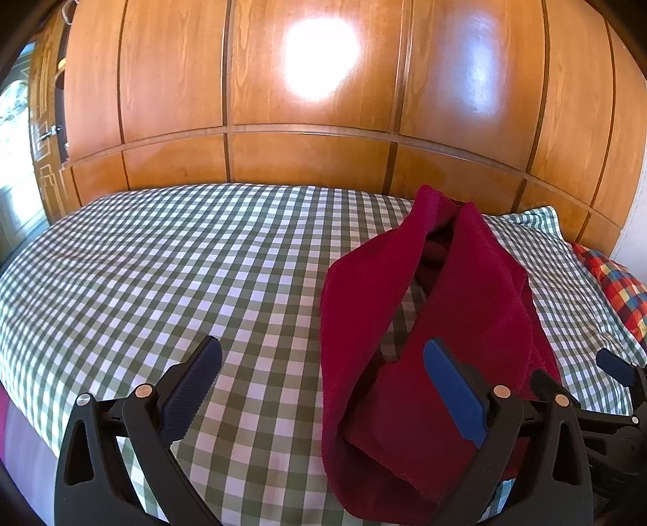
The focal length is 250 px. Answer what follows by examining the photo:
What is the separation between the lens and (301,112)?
45.8 cm

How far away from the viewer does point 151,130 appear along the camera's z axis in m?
0.454

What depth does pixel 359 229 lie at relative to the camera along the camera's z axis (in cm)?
41.1

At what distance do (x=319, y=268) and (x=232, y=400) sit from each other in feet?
0.647

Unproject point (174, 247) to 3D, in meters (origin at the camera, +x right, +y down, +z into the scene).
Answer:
(-0.232, -0.035, 0.338)

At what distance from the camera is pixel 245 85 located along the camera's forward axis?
1.338 feet

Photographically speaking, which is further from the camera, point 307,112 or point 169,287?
point 307,112

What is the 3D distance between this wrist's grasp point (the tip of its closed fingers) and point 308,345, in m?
0.110

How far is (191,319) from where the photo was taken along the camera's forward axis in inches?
9.42

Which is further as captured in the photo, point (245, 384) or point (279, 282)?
point (279, 282)

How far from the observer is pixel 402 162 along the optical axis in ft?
1.708

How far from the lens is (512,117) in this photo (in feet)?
1.304

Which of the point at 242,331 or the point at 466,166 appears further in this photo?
the point at 466,166

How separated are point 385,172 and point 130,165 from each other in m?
0.705

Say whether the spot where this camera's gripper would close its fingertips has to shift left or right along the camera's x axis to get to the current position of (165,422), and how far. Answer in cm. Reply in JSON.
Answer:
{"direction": "left", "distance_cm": 4.8}

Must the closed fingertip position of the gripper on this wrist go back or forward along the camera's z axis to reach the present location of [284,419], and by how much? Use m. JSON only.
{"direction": "forward", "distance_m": 0.041}

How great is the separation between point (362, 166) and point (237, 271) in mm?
385

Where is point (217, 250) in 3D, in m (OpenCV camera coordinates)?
(-0.154, -0.029, 0.341)

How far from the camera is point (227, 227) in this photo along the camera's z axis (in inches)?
15.44

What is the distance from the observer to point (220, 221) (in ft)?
1.332

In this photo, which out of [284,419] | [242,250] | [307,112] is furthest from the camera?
[307,112]

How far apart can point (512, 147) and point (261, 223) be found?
2.113 feet

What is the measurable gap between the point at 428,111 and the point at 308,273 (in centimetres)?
45.2

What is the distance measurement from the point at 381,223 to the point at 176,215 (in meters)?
0.390

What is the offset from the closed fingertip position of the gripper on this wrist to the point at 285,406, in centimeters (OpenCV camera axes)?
(-3.1, 7.7, 5.1)

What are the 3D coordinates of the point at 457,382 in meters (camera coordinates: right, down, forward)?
(0.049, 0.041, 0.076)

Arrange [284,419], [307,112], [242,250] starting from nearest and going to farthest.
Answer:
[284,419]
[242,250]
[307,112]
